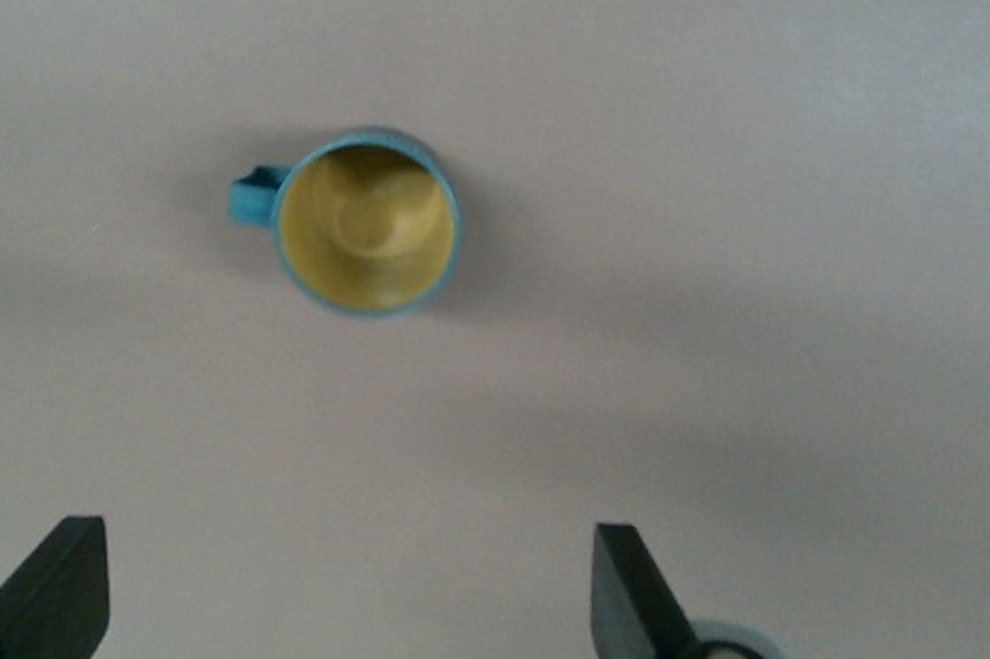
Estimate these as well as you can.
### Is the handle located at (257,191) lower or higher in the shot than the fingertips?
higher

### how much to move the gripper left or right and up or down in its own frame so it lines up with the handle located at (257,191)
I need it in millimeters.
57 to the left and 56 up

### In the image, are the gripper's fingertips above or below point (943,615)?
above

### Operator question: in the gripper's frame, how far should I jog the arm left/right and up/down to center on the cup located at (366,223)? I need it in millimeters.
11 to the left and 33 up

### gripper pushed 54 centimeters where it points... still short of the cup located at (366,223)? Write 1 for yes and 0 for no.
0

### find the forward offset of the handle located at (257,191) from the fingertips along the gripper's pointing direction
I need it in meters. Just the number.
0.219

